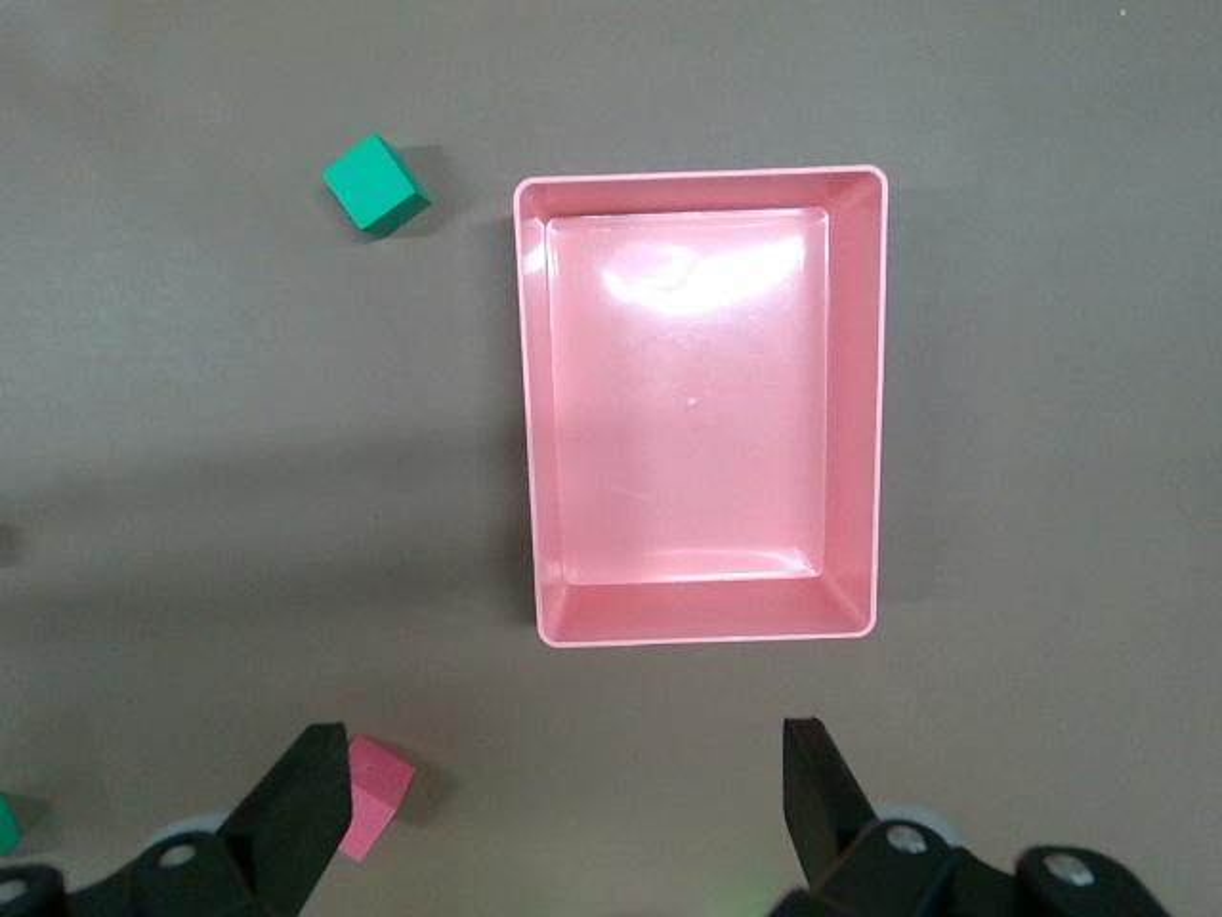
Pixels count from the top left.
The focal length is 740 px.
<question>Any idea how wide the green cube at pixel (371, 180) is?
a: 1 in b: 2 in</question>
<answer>b</answer>
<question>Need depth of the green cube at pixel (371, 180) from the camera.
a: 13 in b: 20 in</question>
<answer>b</answer>
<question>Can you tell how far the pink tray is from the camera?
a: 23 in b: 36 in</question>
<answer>a</answer>
